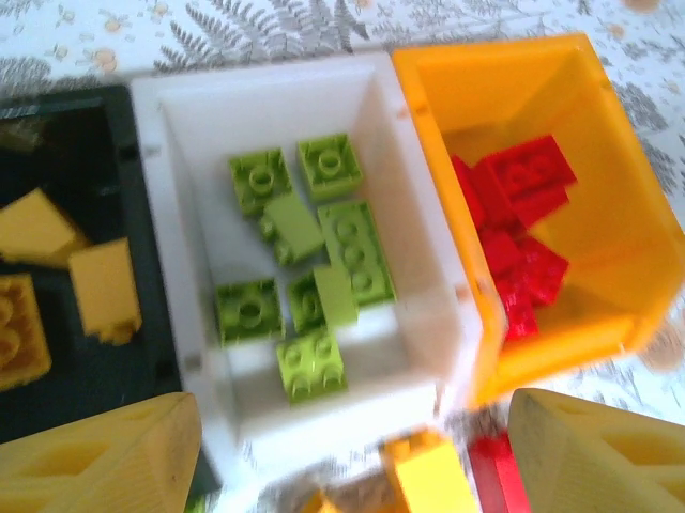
tool tip to the small olive-green plastic block near (x=310, y=360): 12 centimetres
hand-frame displacement to the green block near (x=329, y=162): left 1 centimetre, up 1 centimetre, forward 17 centimetres
lateral correction for the lego near (x=248, y=307): left 5 centimetres
tool tip to the lego near (x=248, y=307) along axis: 11 centimetres
